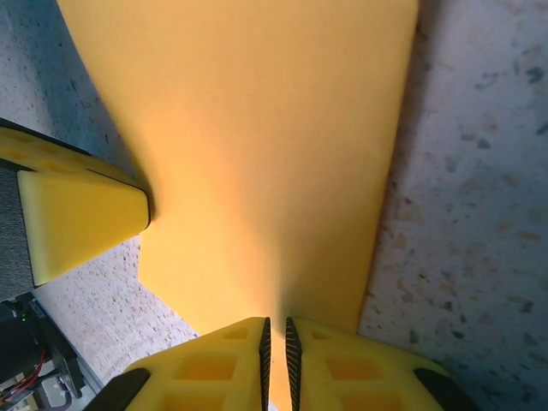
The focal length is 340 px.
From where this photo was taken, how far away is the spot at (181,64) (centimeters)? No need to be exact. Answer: 9 cm
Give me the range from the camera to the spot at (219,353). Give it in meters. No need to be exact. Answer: 0.07 m
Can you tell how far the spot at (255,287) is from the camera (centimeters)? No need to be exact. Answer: 10 cm
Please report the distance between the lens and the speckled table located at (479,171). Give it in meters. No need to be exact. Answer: 0.05 m
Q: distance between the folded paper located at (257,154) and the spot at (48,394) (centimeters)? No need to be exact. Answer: 48 cm
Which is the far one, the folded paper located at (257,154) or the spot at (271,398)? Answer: The spot at (271,398)
